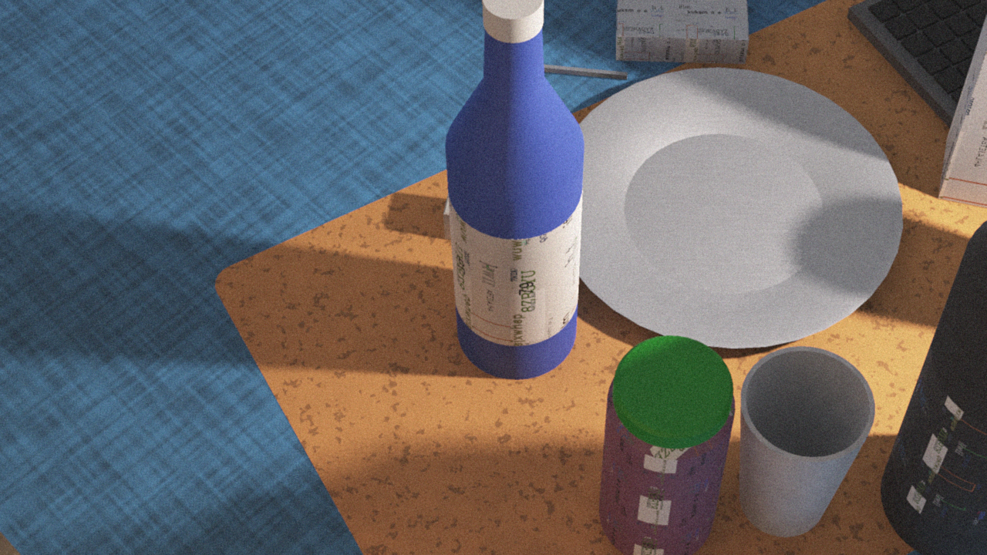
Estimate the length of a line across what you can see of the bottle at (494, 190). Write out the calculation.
Real size ≈ 7.3 cm
Endpoints: (448, 190), (581, 190)
Size in pixels = 581 - 448 = 133 px
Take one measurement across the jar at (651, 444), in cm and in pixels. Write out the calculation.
Real size ≈ 6.6 cm
Endpoints: (603, 441), (727, 451)
Size in pixels = √((727 - 603)² + (451 - 441)²) = 124 px
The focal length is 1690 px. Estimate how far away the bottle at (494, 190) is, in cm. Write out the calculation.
Distance from the camera = focal length · real size / size in pixels = 1690 · 7.3 / 133 = 92.8 cm
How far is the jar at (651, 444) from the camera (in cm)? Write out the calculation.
Distance from the camera = focal length · real size / size in pixels = 1690 · 6.6 / 124 = 90.0 cm
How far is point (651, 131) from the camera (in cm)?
115.4
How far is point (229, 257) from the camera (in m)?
1.111
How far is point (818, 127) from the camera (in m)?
1.148
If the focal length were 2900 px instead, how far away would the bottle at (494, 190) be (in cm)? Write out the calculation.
Distance from the camera = focal length · real size / size in pixels = 2900 · 7.3 / 133 = 159.2 cm
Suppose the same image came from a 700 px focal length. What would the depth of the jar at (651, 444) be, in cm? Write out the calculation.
Distance from the camera = focal length · real size / size in pixels = 700 · 6.6 / 124 = 37.3 cm
